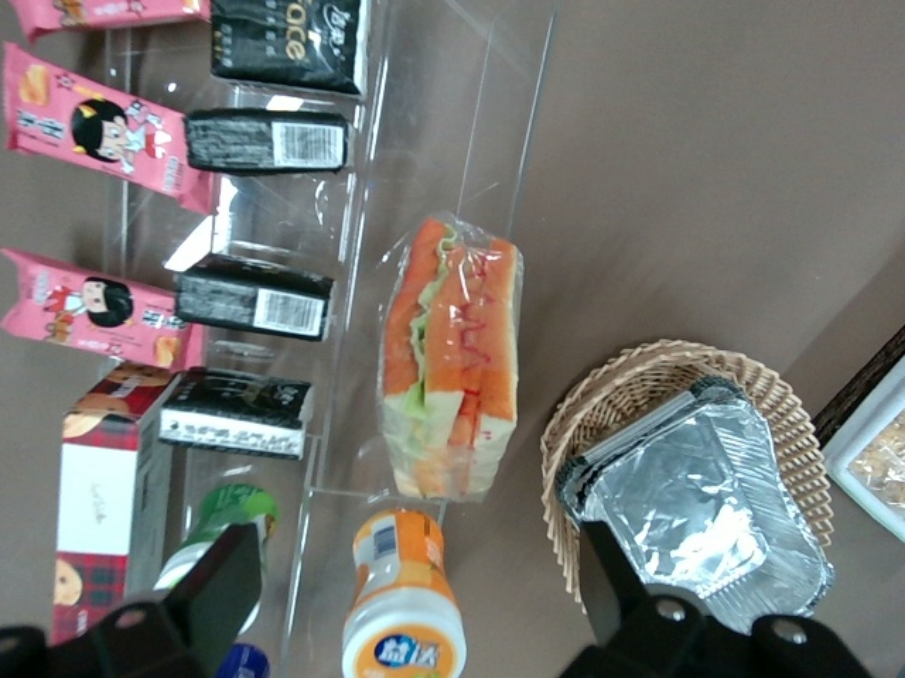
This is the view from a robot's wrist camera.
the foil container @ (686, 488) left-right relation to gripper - Right.
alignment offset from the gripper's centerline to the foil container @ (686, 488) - Right 8 inches; down 4 inches.
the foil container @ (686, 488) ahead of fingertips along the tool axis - 11 inches.
